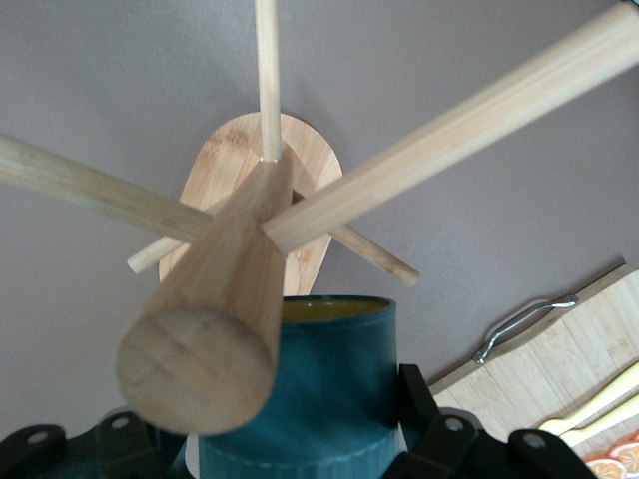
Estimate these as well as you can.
(1) If I'm looking through this camera, how far away is the spot at <263, 249>? Round it.
Solution: 8 cm
(2) depth of the spot at <593, 175>
Round it.
Solution: 35 cm
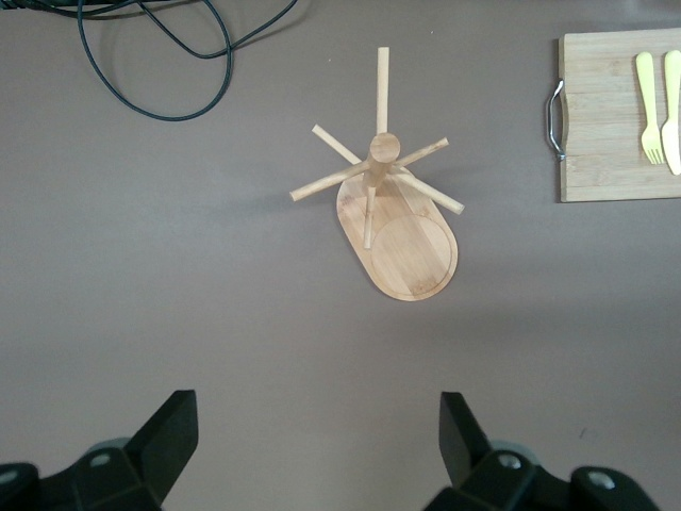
(3) If I'm looking through this camera, how far away is the spot at <550, 302>? Round it.
Solution: 62 cm
(4) depth of the spot at <165, 485>
Round it.
Solution: 12 cm
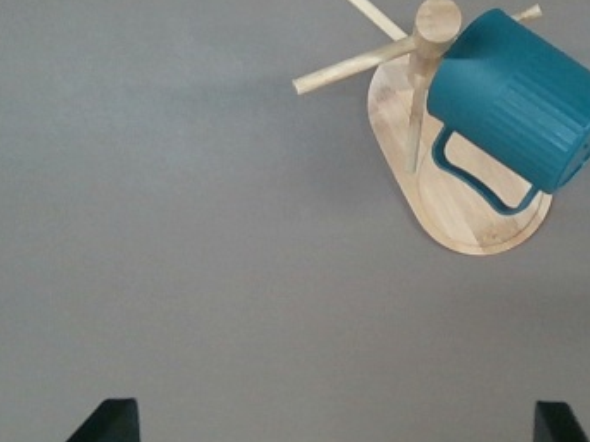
(5) If I'm looking through this camera, how far away is the spot at <198, 203>? Round it.
Solution: 67 cm
(6) depth of the spot at <57, 178>
Round it.
Solution: 68 cm
